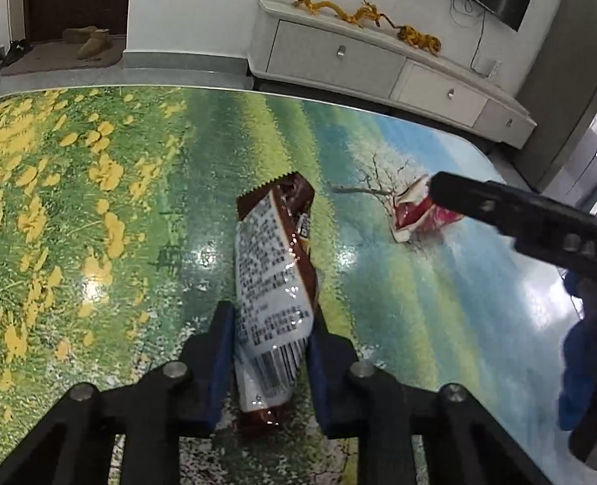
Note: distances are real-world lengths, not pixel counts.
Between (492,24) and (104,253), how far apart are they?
6.844ft

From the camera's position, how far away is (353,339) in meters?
0.14

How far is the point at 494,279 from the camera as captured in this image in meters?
0.20

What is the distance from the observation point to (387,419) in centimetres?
6.2

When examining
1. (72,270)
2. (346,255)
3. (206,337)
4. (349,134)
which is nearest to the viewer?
(206,337)

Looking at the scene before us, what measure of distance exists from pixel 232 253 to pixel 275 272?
4.8 cm

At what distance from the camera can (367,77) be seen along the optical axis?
1189mm

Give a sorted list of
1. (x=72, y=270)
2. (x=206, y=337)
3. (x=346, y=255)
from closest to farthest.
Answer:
(x=206, y=337), (x=72, y=270), (x=346, y=255)

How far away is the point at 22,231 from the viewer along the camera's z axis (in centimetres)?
11.7

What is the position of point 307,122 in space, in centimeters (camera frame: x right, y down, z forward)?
(0.8, -10.0, 24.9)

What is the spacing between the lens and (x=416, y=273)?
0.18 metres

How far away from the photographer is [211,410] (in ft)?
0.23

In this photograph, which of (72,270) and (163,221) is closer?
(72,270)

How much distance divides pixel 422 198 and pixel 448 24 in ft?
5.61

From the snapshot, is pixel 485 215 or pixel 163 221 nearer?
pixel 485 215

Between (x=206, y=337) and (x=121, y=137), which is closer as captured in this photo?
(x=206, y=337)

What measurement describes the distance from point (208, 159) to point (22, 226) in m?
0.12

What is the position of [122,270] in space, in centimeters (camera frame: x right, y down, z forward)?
(-8.0, 1.4, 12.6)

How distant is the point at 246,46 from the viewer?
48.64 inches

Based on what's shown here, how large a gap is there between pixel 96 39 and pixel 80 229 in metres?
1.78

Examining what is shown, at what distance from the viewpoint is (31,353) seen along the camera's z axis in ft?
0.29

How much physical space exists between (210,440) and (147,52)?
1.56m

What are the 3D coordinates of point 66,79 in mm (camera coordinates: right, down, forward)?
(-1061, -753, 1003)
